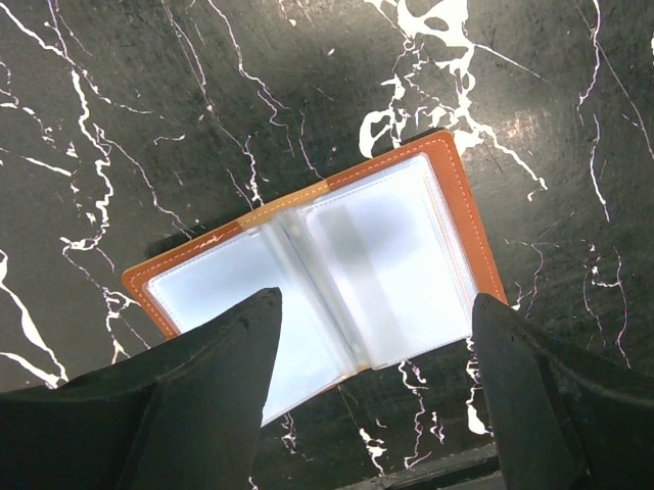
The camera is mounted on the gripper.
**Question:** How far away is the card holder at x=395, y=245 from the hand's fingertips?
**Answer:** roughly 5.4 centimetres

